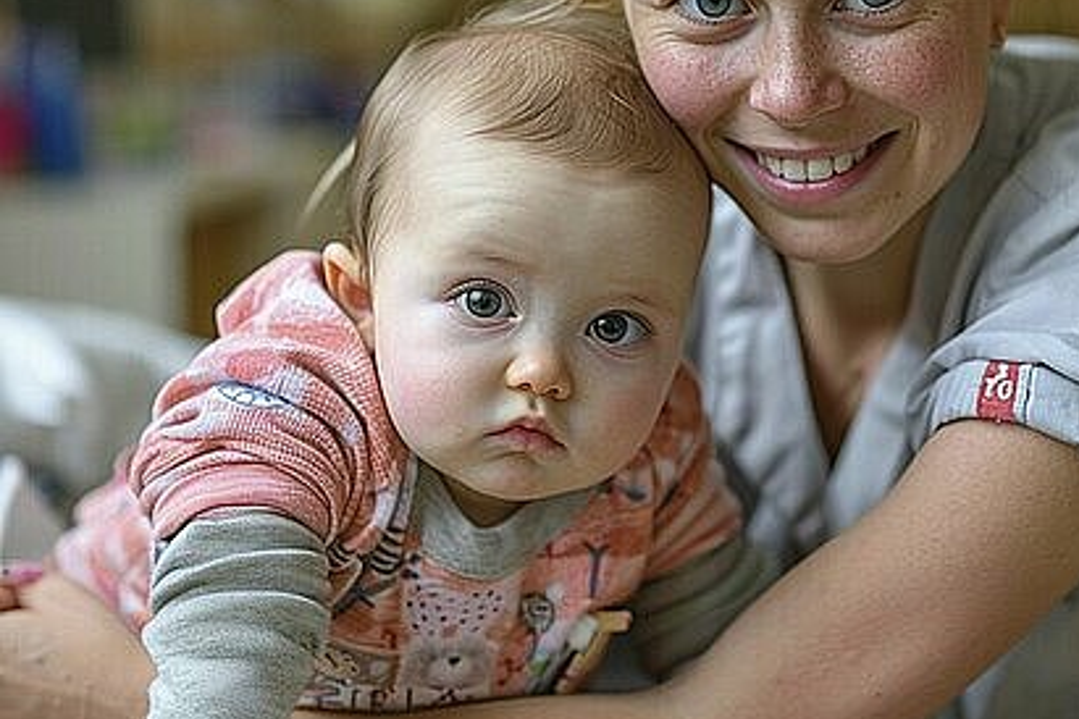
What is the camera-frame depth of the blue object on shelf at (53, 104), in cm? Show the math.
Opposite edges: (45, 29), (60, 178)
Actual span parallel to the image plane ≈ 15.0 cm
Apparent span = √((60 - 45)² + (178 - 29)²) = 150 px
Focal length ≈ 2360 px
Distance = focal length × actual span / apparent span = 2360 × 15.0 / 150 = 236.0 cm
